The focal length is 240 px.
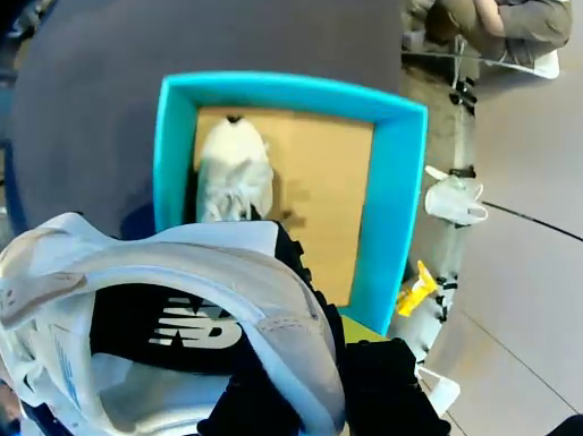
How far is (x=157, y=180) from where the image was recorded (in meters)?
0.218

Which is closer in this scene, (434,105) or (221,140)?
(221,140)

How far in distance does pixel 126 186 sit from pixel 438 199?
4.750 ft

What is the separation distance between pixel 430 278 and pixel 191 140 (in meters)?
1.394

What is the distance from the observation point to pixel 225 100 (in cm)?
29.1

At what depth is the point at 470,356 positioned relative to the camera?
45.10 inches

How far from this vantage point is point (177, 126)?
247 millimetres

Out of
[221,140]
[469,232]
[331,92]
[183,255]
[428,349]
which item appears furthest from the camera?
[428,349]

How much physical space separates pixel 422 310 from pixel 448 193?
991mm

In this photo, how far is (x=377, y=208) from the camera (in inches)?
13.94

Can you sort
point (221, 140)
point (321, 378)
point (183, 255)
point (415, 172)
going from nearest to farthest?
point (321, 378)
point (183, 255)
point (415, 172)
point (221, 140)

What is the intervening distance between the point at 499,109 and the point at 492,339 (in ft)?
4.765

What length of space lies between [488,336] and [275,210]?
5.393 ft

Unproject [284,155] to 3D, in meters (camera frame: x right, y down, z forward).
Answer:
(-0.013, -0.096, 0.362)

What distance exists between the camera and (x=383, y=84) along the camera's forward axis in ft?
1.161

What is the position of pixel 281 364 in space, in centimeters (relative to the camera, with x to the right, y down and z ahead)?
(-0.4, 4.2, 5.9)

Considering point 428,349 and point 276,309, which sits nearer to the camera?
point 276,309

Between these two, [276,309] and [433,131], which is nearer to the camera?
[276,309]

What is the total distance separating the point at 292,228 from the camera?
0.395 m

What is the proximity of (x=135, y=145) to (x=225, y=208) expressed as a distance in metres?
0.219

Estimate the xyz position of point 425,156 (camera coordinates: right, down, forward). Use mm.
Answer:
(782, -376, 1223)

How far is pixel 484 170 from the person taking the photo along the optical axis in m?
1.088

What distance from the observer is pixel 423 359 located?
5.770 feet
